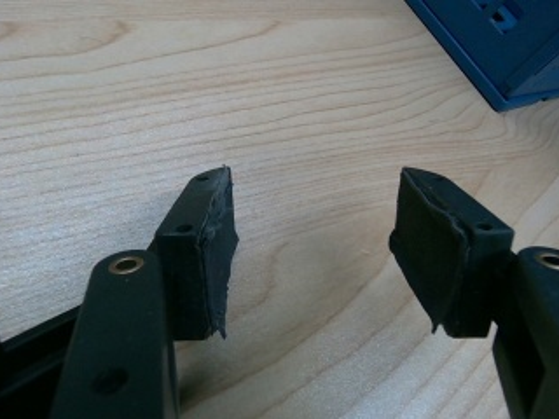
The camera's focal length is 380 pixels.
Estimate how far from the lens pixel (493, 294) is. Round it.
about 7 cm
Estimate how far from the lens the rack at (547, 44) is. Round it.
about 16 cm
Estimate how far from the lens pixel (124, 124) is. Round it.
about 12 cm
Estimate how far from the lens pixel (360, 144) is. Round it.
about 15 cm
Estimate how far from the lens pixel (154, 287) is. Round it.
about 6 cm
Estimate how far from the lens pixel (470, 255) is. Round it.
about 7 cm
